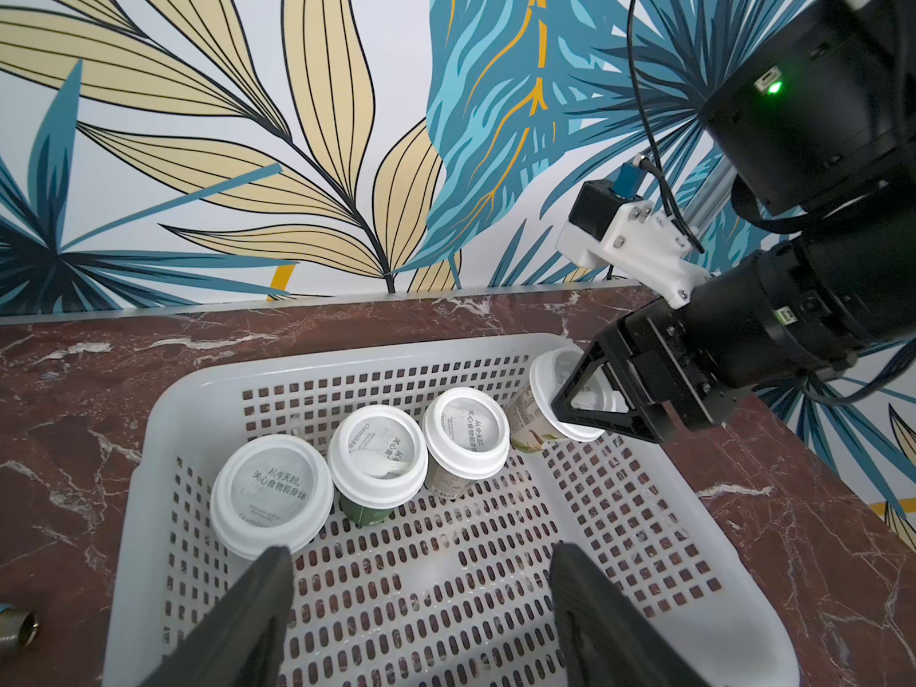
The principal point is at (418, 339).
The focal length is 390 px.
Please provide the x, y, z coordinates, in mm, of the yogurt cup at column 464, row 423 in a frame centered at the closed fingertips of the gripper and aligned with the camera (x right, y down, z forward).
36, 12, 219
